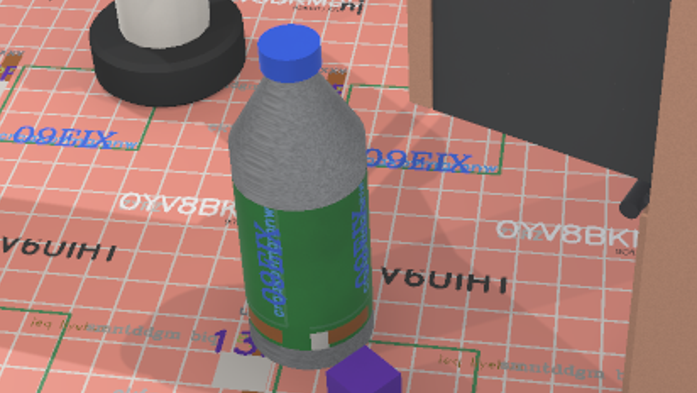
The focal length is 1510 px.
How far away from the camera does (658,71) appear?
63.2 centimetres

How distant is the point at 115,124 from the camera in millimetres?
978

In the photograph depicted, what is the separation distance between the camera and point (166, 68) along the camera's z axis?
966 mm

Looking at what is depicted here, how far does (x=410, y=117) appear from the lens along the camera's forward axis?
970mm

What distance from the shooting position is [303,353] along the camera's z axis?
80.1 centimetres

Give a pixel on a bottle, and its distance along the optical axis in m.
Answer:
(301, 209), 0.735 m

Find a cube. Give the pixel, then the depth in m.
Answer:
(364,390), 0.761 m

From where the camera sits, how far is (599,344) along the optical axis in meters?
0.816

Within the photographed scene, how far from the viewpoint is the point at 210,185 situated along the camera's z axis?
92.8 centimetres

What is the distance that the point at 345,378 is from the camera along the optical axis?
0.768m
